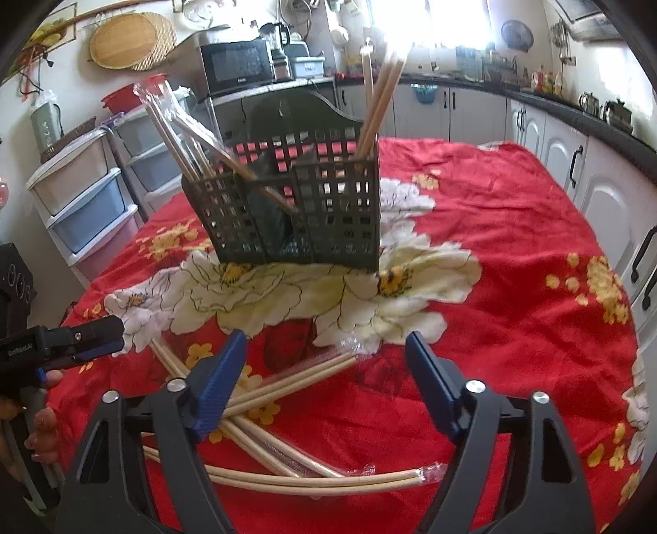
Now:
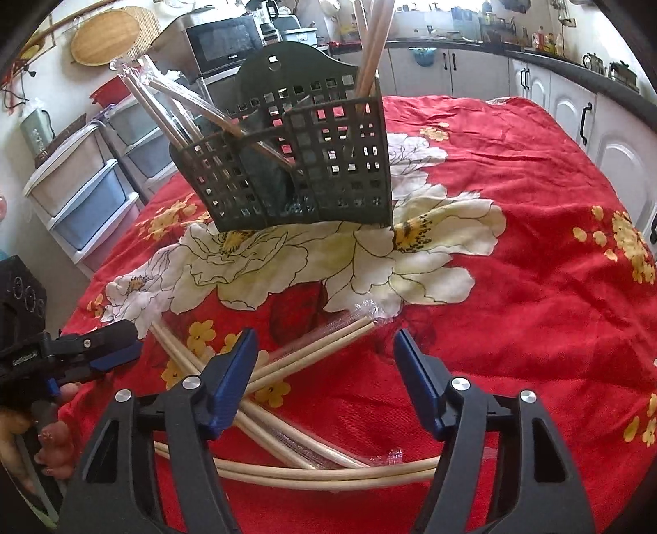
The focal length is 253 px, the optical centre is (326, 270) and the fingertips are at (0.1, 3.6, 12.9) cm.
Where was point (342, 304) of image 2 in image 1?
[329, 340]
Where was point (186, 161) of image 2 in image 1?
[196, 193]
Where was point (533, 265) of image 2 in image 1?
[503, 311]
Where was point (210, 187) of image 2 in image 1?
[215, 220]
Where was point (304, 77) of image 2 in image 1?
[310, 124]
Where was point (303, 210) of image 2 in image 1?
[298, 249]
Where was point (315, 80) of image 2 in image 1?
[320, 129]
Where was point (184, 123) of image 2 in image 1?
[197, 157]
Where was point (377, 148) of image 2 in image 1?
[370, 202]
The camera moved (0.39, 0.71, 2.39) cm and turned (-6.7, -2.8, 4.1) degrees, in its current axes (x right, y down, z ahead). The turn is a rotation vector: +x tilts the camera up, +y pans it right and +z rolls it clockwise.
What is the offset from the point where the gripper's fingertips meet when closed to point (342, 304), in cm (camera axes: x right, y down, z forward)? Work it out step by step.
Match in image 1: (329, 340)
Lens distortion: small
Corrected for the turn = (329, 340) rotated by (6.7, 2.8, -4.1) degrees = (345, 308)
Disparity in y = 308 − 304 = 4 px, too small to triangulate
Estimated depth ≈ 15.9 cm
Right of the camera = (x − centre x) × depth / focal length = (342 − 326) × 15.9 / 253 = 1.0 cm
Down from the camera = (y − centre y) × depth / focal length = (304 − 270) × 15.9 / 253 = 2.1 cm
Offset = (right, down, depth) − fingertips = (1.0, 2.1, 15.9) − (0.1, 3.6, 12.9) = (0.9, -1.5, 3.0) cm
Between the fingers? no
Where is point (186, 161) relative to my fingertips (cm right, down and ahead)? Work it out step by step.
Match in image 1: (196, 193)
Lens distortion: too large to triangulate
Estimated depth ≈ 17.7 cm
Right of the camera ≈ -11.9 cm
Down from the camera ≈ -9.3 cm
Offset = (right, down, depth) − fingertips = (-11.9, -9.3, 17.7) − (0.1, 3.6, 12.9) = (-12.0, -12.9, 4.8) cm
Between the fingers? no
